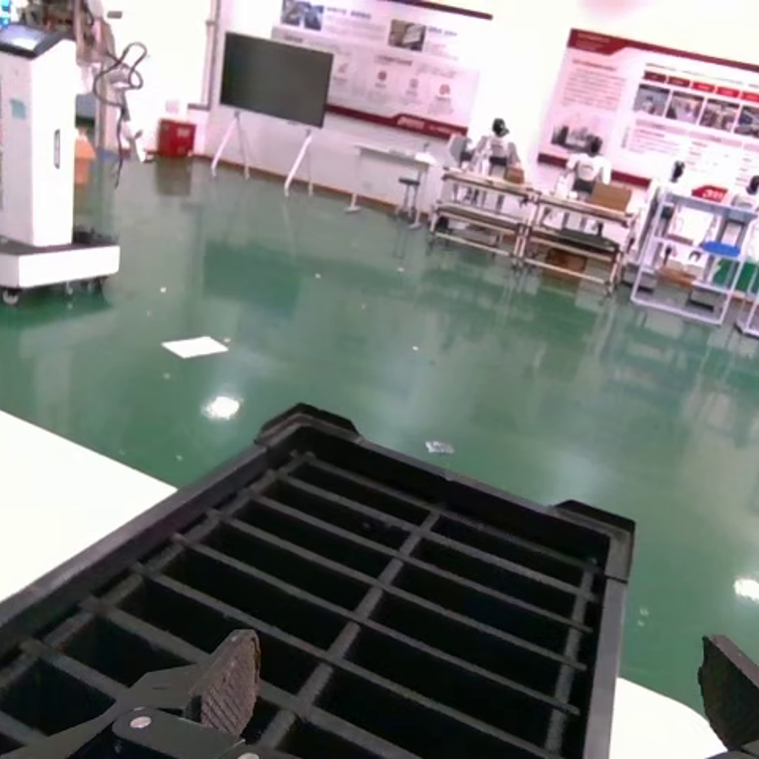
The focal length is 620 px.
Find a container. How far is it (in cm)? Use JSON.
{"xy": [408, 571], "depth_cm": 47.3}
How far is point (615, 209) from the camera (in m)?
5.97
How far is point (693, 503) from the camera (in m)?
2.54
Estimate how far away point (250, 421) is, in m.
2.35
